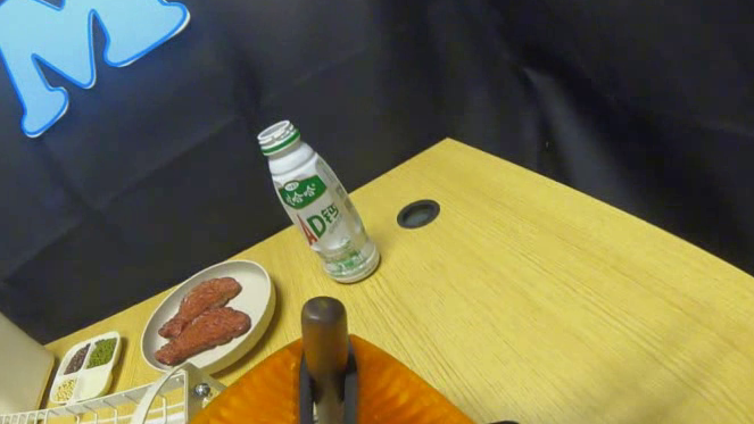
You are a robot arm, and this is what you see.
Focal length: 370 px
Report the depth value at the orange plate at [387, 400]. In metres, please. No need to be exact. 0.09 m
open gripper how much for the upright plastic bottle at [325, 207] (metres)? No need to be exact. 0.06 m
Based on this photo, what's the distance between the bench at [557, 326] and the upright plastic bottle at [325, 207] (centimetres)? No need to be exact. 23 cm
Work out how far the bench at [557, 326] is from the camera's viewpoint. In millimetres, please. 218 mm
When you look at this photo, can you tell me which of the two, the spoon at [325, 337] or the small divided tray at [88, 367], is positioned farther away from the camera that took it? the small divided tray
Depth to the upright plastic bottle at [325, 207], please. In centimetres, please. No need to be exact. 34 cm
